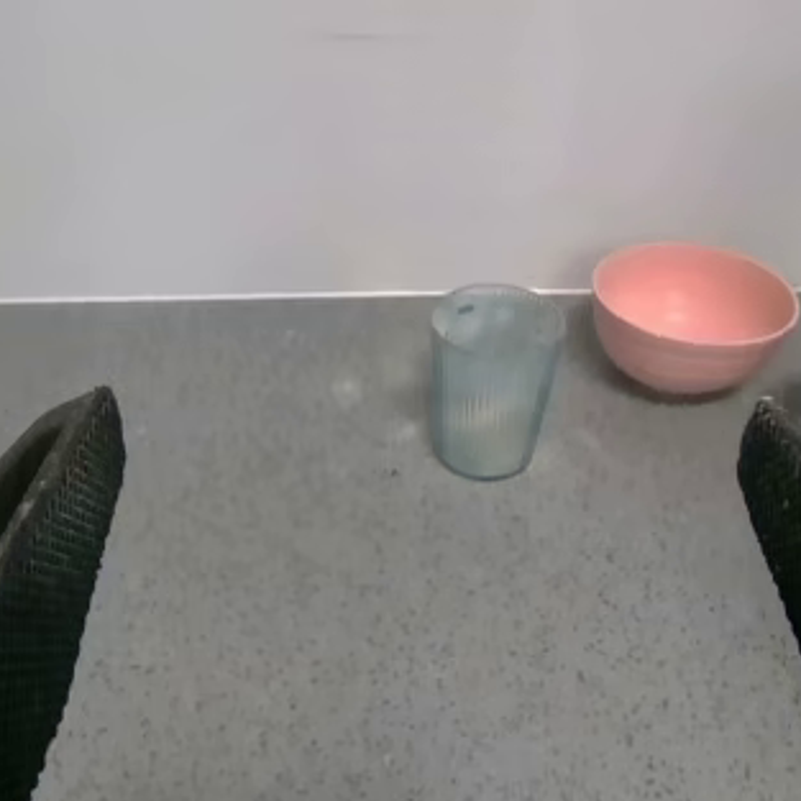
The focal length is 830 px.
**To pick up the ribbed pale blue-green cup, how wide is it across? No need to be exact.**
3 in.

**the pink bowl, width
No need to be exact.**
6 in.

**The ribbed pale blue-green cup — how long is it? No need to be exact.**
5 in.

**ok so the pink bowl and the ribbed pale blue-green cup, which one is further away from the camera in this shot**
The pink bowl.

